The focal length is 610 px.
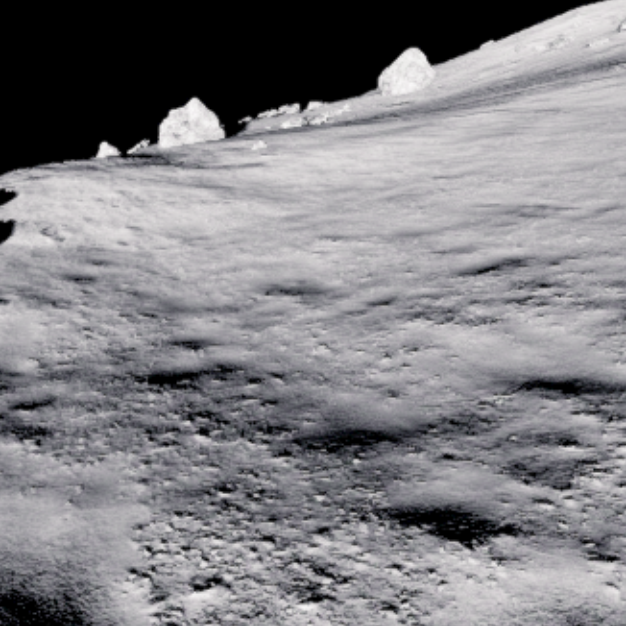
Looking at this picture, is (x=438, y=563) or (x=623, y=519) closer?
(x=438, y=563)

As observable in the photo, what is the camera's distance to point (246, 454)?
15.4 feet

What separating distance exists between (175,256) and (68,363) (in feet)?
13.9

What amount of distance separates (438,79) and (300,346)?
35333 millimetres

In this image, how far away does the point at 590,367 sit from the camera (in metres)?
5.42

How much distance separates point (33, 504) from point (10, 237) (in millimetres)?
9668

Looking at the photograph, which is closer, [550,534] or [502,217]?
[550,534]

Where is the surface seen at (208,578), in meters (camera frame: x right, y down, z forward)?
(-0.61, 1.50, 3.47)

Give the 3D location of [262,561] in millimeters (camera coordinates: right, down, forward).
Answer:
(-310, 1428, 3566)

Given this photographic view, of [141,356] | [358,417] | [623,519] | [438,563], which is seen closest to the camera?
[438,563]

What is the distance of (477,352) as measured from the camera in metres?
6.03

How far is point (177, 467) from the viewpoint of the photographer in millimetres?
4544

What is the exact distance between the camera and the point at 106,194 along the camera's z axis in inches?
562

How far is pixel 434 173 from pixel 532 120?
512cm

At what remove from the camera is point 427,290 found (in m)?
7.79

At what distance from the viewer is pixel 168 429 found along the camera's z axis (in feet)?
16.9

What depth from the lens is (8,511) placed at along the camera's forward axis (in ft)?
13.4

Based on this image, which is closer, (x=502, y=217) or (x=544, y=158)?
(x=502, y=217)

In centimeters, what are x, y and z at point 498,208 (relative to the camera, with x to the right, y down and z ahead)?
(304, -177, 1069)

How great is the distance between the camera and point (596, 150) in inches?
506

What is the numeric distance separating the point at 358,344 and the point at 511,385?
1.76m

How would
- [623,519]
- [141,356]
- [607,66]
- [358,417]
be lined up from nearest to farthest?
[623,519] → [358,417] → [141,356] → [607,66]

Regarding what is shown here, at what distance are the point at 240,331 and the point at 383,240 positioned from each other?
3444mm
